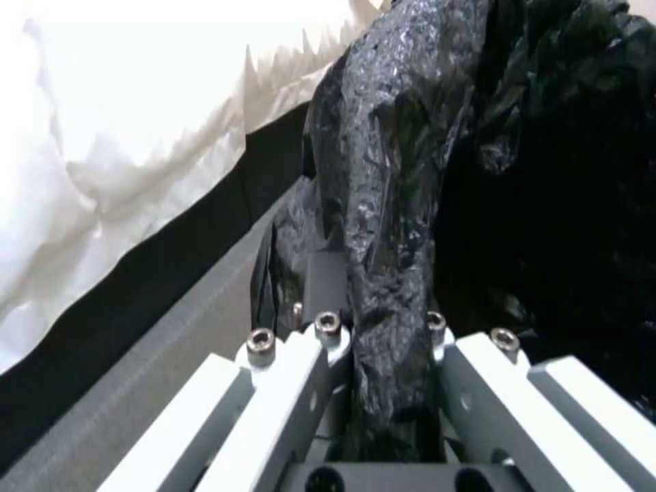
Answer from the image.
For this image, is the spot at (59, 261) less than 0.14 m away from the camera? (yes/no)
no
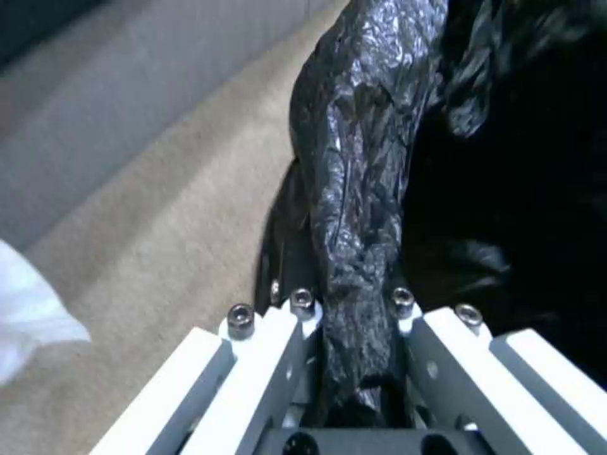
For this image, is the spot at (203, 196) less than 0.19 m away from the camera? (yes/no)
no
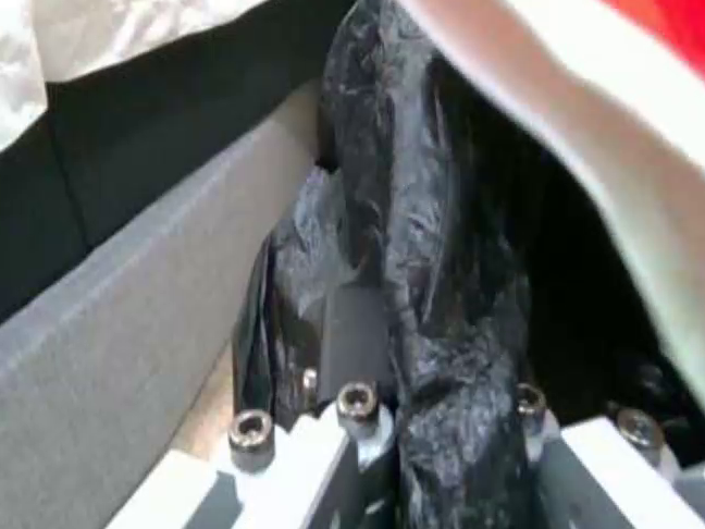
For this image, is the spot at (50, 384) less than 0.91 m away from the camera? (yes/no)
yes
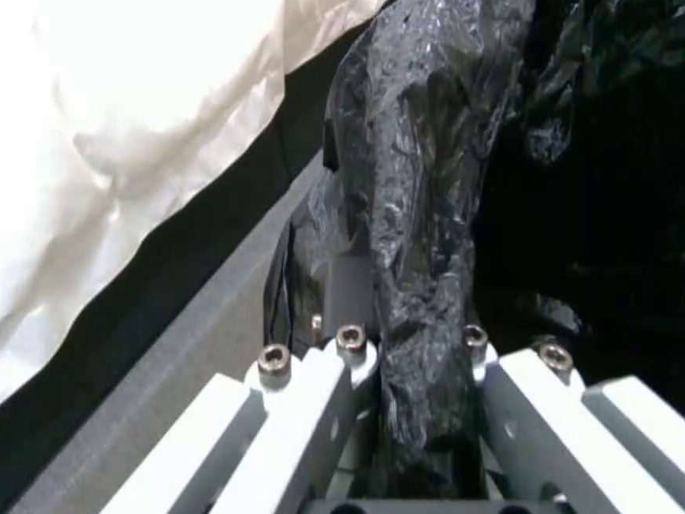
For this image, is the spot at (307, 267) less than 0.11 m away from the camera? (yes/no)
no
